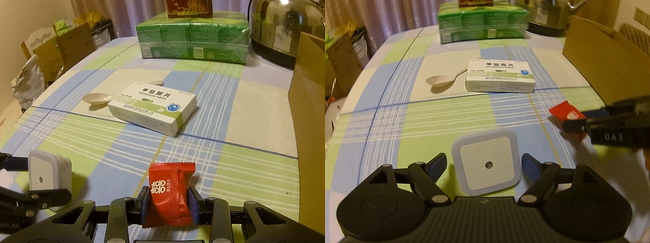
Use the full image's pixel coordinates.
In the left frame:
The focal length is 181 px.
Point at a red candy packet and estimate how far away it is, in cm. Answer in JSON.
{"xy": [170, 193], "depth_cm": 12.2}
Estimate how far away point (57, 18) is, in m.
1.16
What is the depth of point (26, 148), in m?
0.26
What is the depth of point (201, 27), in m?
0.31
